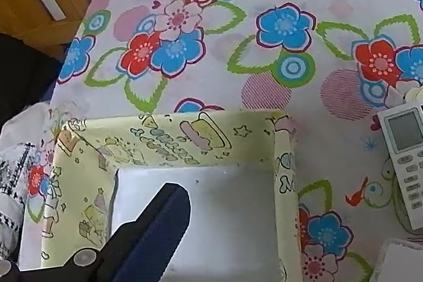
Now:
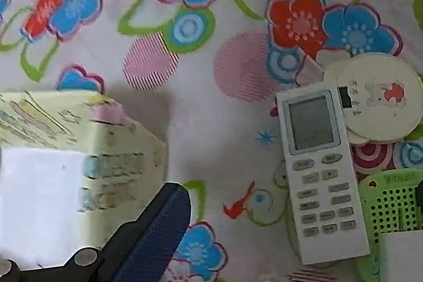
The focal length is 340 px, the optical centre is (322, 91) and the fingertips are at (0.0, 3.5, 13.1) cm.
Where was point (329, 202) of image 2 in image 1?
out of view
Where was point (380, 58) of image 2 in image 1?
out of view
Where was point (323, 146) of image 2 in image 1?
[417, 145]
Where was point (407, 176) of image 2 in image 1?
out of view
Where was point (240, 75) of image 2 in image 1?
[342, 101]
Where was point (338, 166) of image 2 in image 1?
out of view
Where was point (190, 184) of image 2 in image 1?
[318, 183]
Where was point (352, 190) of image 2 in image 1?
out of view
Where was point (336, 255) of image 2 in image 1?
out of view
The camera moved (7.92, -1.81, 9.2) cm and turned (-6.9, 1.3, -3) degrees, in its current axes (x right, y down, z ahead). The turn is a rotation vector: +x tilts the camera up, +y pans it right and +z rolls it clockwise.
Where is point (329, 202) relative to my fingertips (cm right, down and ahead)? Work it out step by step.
Same point in image 1: out of view, so can't triangulate
Estimated depth ≈ 20.5 cm
Right of the camera ≈ 0.4 cm
Down from the camera ≈ 7.0 cm
Offset = (right, down, depth) − fingertips = (0.4, 7.0, 20.5) − (0.0, 3.5, 13.1) = (0.4, 3.5, 7.4) cm
Between the fingers? no
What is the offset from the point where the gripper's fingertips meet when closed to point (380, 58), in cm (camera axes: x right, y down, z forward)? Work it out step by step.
Same point in image 1: out of view, so can't triangulate
Estimated depth ≈ 26.7 cm
Right of the camera = (x − centre x) × depth / focal length = (380 − 322) × 26.7 / 340 = 4.6 cm
Down from the camera = (y − centre y) × depth / focal length = (58 − 91) × 26.7 / 340 = -2.6 cm
Offset = (right, down, depth) − fingertips = (4.6, -2.6, 26.7) − (0.0, 3.5, 13.1) = (4.6, -6.1, 13.6) cm
Between the fingers? no
